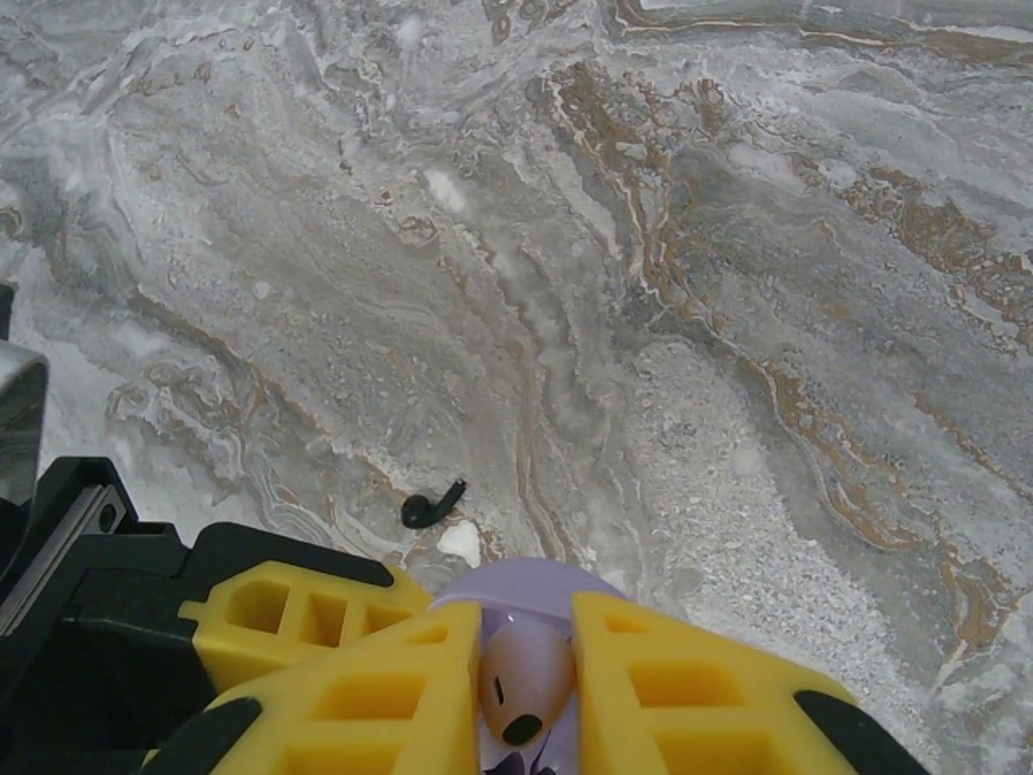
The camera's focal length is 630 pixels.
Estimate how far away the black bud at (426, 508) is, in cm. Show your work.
Physical size ≈ 2.8 cm
Opposite edges: (400, 518), (461, 497)
Size in the image = √((461 − 400)² + (518 − 497)²) = 65 px
Distance = focal length × physical size / size in the image = 630 × 2.8 / 65 = 27.1 cm
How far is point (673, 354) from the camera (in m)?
0.278
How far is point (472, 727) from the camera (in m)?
0.075
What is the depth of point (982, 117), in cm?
26.9
